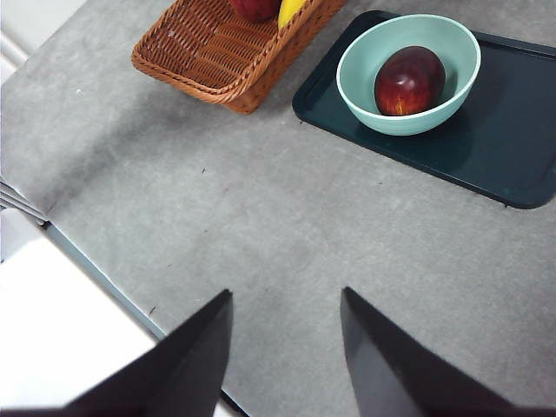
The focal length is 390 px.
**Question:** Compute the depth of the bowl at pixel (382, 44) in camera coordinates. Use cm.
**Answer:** 38.4 centimetres

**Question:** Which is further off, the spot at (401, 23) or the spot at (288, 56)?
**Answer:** The spot at (288, 56)

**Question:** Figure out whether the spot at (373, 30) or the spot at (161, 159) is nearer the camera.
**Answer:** The spot at (373, 30)

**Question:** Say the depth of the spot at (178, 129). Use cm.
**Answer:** 48.6 centimetres

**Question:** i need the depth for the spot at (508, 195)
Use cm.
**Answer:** 31.5 centimetres

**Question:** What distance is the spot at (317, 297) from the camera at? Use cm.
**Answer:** 33.3 centimetres

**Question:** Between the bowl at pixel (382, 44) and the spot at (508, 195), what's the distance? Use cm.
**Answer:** 18.4 centimetres

